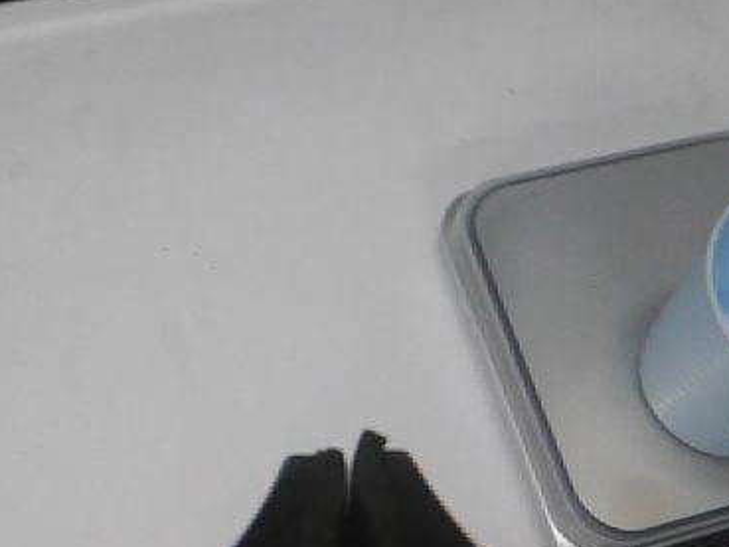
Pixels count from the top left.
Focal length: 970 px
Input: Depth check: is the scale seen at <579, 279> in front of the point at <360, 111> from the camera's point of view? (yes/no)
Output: yes
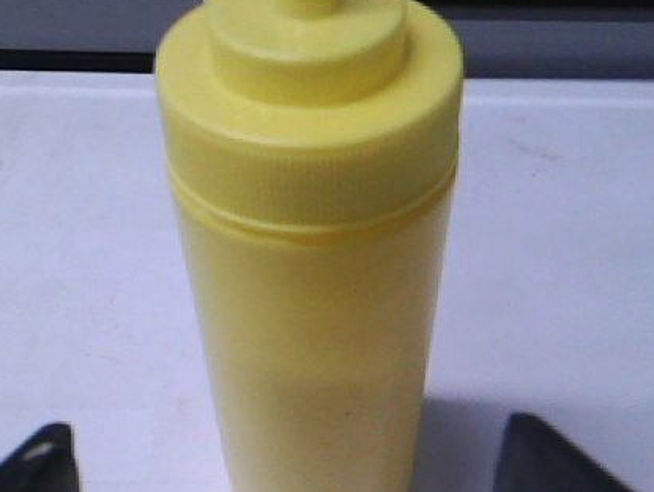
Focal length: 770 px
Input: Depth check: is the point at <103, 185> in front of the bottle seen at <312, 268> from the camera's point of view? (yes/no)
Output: no
